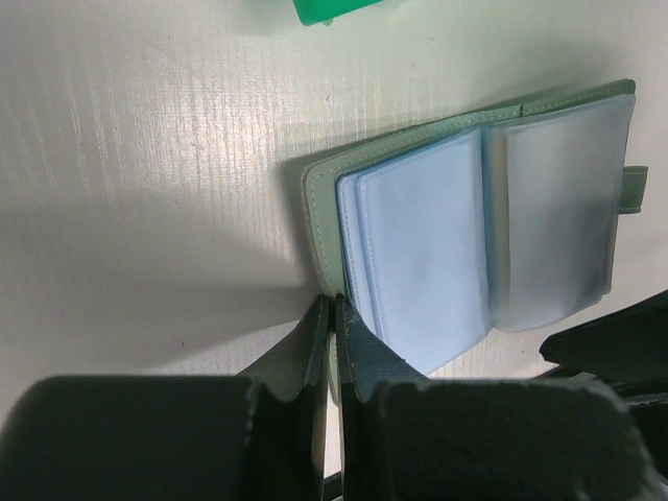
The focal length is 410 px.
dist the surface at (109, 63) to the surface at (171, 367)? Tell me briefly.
9.1 cm
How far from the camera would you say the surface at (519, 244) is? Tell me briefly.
Close to 16.8 cm.
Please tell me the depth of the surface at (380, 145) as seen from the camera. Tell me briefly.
13.9 cm, roughly.
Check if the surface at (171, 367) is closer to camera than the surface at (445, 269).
Yes
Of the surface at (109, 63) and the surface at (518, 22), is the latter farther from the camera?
Yes
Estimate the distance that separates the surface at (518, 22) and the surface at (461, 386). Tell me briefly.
Straight line: 17.9 cm.
